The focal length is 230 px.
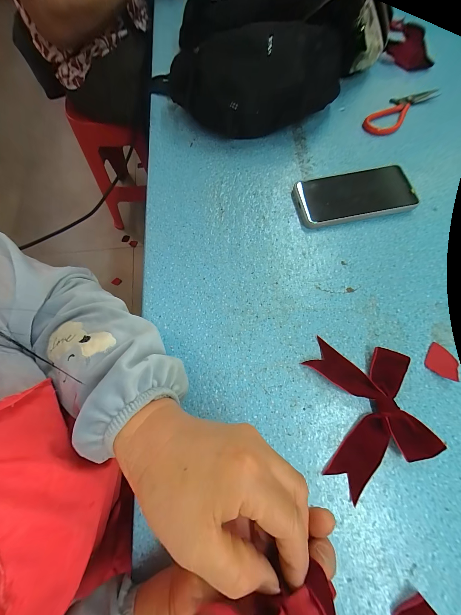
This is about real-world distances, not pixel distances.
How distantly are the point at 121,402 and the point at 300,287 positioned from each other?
233 mm

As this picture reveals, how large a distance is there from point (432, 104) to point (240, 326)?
1.633 ft

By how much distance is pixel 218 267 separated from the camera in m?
0.304

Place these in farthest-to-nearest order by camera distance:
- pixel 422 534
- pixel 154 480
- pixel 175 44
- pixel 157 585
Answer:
pixel 175 44, pixel 422 534, pixel 157 585, pixel 154 480

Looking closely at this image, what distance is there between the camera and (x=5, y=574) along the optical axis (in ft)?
0.405

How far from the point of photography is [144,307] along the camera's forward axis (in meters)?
0.286

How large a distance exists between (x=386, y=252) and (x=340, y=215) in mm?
80

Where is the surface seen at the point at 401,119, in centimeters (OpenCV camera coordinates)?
(27.8, -30.6, 37.2)

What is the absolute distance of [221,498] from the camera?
11.9 cm

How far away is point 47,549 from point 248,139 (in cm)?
49.7

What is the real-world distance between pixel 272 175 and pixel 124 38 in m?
0.544

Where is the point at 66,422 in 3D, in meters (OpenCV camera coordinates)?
(-0.142, 0.099, 0.198)

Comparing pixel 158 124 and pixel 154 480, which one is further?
pixel 158 124

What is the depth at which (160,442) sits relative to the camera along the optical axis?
0.471ft

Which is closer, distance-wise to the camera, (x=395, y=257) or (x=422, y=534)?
(x=422, y=534)

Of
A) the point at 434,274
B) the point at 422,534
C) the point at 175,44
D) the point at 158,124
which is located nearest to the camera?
the point at 422,534

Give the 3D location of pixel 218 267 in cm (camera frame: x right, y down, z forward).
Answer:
(-1.6, -5.2, 30.4)

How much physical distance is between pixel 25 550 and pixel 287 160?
478 millimetres

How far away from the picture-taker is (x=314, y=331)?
27.7cm

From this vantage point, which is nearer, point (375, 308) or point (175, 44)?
point (375, 308)

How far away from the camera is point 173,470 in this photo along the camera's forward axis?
130 millimetres

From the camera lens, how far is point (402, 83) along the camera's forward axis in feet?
1.307

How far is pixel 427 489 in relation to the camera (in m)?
0.229
